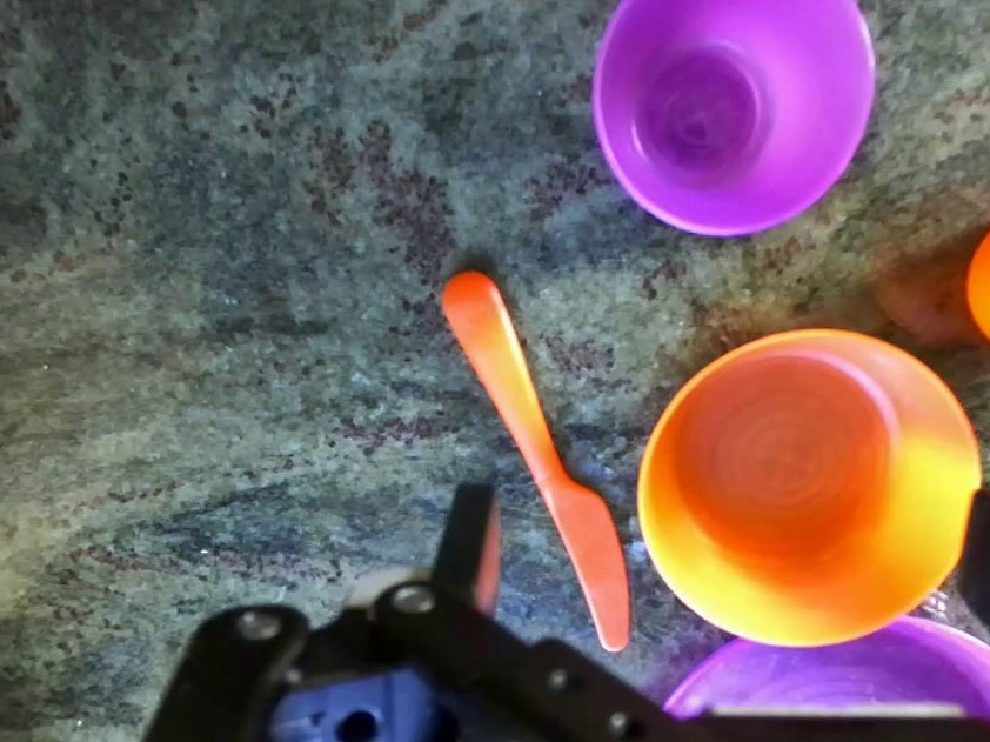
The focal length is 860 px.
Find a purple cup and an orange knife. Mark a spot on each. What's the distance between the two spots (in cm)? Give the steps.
Purple cup: at (733, 78), depth ~ 31.1 cm
Orange knife: at (477, 315), depth ~ 33.4 cm
Difference across the image ~ 12.5 cm
Depth difference = 33.4 - 31.1 = 2.3 cm
Distance = sqrt(difference across the image**2 + depth difference**2) = sqrt(12.5**2 + 2.3**2) = 12.7 cm
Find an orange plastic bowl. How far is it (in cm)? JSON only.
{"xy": [811, 466], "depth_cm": 34.9}
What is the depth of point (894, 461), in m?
0.343
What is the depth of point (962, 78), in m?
0.311
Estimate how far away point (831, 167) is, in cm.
24.3
